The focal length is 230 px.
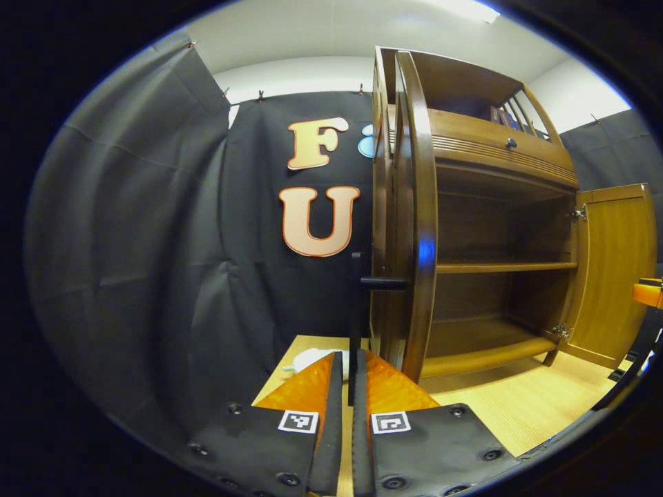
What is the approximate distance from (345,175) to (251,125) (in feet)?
2.033

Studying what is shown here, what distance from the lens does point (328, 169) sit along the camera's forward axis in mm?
894

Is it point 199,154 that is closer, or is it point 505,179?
point 505,179

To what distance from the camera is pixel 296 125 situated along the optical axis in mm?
923

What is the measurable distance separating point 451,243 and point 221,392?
1.152 metres

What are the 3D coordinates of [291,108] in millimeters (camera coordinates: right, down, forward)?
(-236, -845, 941)

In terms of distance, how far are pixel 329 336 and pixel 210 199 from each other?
870mm

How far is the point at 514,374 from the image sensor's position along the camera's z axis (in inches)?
14.28

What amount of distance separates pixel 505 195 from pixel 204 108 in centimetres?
128.1

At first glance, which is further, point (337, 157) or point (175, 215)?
point (337, 157)

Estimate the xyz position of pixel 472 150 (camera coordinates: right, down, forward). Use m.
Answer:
(0.282, -0.232, 0.345)

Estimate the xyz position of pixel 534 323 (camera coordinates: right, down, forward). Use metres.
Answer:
(0.685, 0.293, 0.472)

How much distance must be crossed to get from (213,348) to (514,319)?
1.206 m

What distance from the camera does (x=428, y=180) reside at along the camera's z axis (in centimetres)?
12.7

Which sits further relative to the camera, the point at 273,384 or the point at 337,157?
the point at 337,157

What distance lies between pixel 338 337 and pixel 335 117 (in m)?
1.190

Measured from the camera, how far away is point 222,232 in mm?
868

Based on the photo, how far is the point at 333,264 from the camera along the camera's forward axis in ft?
3.012

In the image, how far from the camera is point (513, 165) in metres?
0.330

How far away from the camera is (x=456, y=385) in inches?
16.07

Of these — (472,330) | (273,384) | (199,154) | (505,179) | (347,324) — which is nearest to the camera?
(505,179)

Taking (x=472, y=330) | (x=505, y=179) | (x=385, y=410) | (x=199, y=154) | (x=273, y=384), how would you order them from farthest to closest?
(x=199, y=154), (x=472, y=330), (x=273, y=384), (x=505, y=179), (x=385, y=410)

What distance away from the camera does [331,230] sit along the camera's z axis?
2.946 feet
